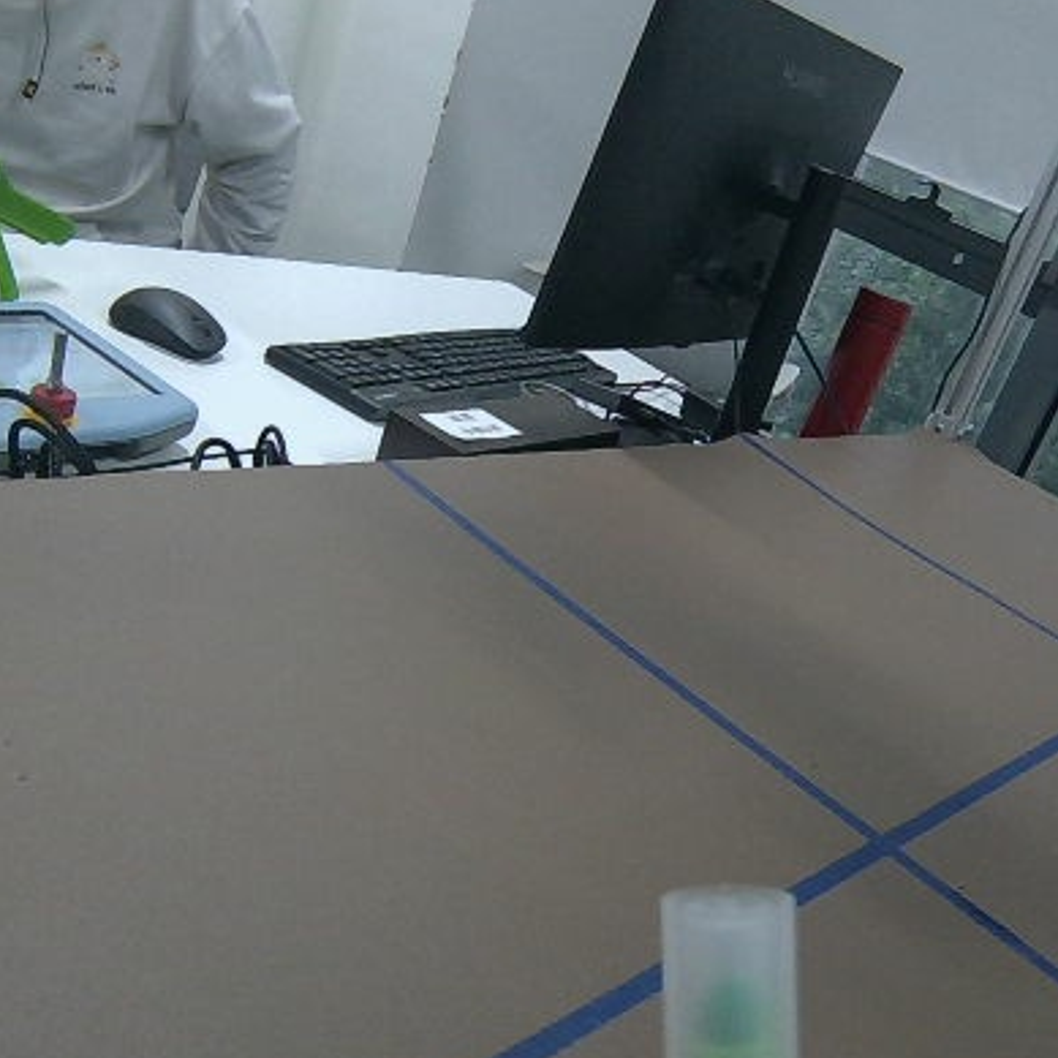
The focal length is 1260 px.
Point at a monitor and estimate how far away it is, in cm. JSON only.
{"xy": [743, 99], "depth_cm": 109.5}
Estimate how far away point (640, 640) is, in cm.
70.7
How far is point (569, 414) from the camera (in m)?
1.140
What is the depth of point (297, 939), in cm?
42.1
